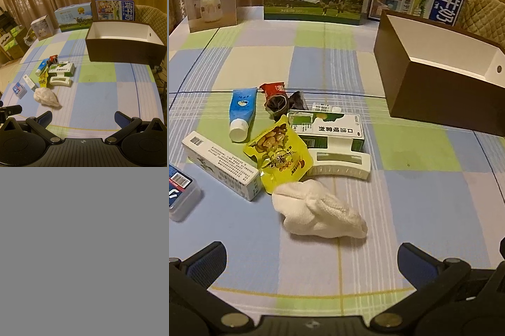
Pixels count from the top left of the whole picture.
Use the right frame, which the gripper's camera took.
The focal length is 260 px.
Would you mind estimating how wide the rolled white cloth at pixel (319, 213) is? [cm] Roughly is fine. approx. 6 cm
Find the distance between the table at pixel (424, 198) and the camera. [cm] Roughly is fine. approx. 36 cm
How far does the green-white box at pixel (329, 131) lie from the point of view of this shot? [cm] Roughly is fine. approx. 37 cm
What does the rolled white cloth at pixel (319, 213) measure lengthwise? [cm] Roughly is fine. approx. 9 cm
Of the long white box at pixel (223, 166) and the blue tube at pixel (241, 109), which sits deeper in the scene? the blue tube
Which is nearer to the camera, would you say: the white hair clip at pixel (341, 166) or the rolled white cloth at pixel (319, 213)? the rolled white cloth
